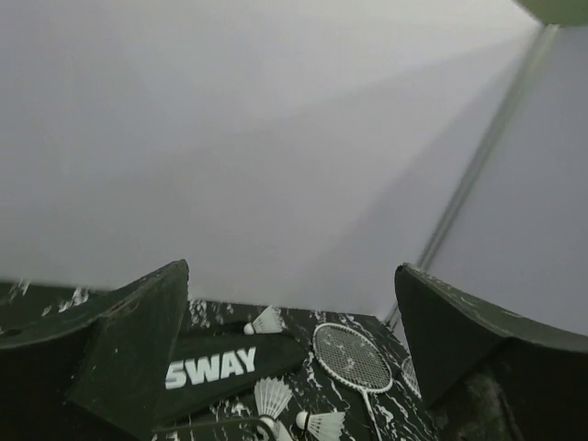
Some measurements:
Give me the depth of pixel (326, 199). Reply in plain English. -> Pixel (326, 199) is at a depth of 87.6 centimetres.
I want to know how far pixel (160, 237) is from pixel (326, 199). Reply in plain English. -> A string stretched from pixel (160, 237) to pixel (326, 199) would measure 39.1 centimetres.
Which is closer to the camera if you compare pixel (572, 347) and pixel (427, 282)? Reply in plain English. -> Depth-wise, of pixel (572, 347) and pixel (427, 282), the nearer is pixel (572, 347).
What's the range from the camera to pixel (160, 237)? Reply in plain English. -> Pixel (160, 237) lies at roughly 74.5 centimetres from the camera.
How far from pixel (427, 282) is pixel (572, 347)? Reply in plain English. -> The Euclidean distance from pixel (572, 347) to pixel (427, 282) measures 5.4 centimetres.
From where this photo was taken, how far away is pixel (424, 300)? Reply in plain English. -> Relative to the camera, pixel (424, 300) sits at a depth of 11.7 centimetres.
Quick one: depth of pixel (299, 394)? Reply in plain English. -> In this image, the depth of pixel (299, 394) is roughly 67.9 centimetres.
